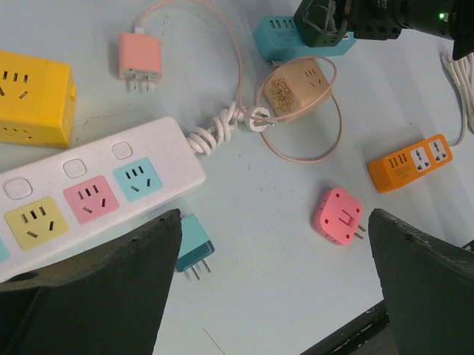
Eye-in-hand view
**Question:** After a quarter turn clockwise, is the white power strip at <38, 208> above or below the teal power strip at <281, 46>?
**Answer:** Above.

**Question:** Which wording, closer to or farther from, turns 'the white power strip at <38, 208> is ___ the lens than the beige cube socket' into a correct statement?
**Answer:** Closer to.

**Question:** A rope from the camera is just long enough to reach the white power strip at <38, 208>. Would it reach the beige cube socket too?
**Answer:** No.

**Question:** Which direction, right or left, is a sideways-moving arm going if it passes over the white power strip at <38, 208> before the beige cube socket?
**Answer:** Right.

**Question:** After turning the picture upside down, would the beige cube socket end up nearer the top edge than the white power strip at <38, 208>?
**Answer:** No.

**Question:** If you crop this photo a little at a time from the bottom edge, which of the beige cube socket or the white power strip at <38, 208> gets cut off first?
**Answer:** The white power strip.

